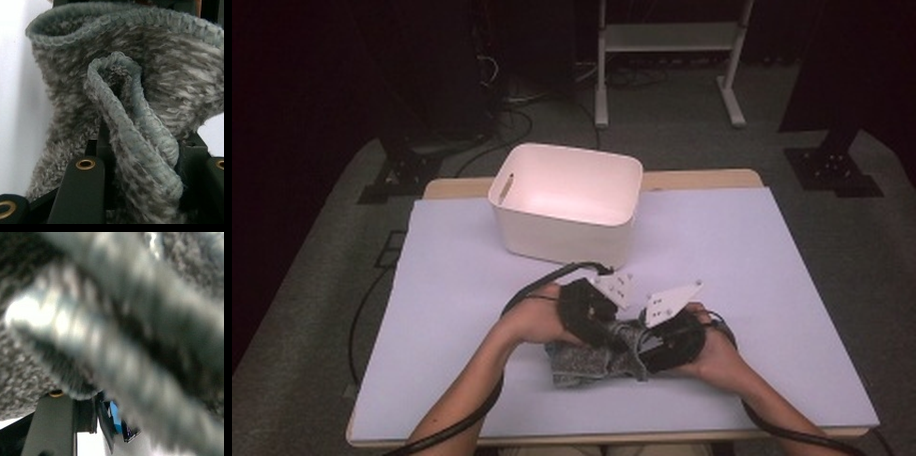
Prompt: Please tell me the depth of the point at (x=137, y=194) as seen from the camera. (in m)
Response: 0.074m

Prompt: Is distance camera to the grey knitted cloth at (x=145, y=84) smaller than 0.19m? (Y/N)
Response: Y

Prompt: Range to the point at (x=0, y=133)? (in m)
Response: 0.183m

